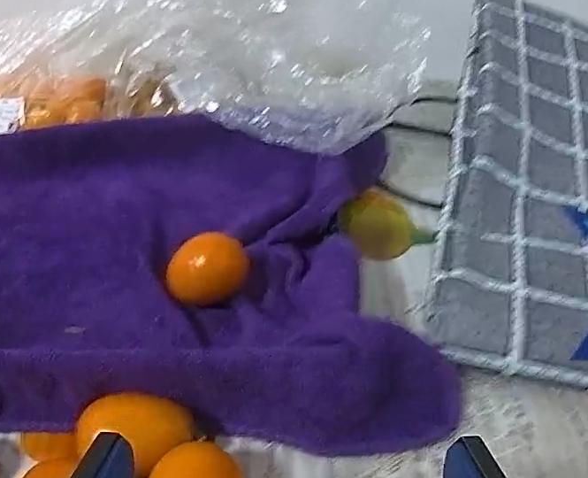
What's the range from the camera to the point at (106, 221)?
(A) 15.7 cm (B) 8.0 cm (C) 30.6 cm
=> (C) 30.6 cm
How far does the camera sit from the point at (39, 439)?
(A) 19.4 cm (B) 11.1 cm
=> (A) 19.4 cm
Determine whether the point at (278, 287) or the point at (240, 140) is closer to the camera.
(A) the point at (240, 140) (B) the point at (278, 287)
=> (B) the point at (278, 287)
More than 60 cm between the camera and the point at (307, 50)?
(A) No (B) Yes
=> (A) No
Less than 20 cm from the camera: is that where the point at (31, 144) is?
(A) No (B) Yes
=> (A) No
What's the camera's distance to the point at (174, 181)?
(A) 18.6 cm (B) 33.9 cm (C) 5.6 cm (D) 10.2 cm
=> (B) 33.9 cm
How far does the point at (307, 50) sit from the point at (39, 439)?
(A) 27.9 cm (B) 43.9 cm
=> (A) 27.9 cm
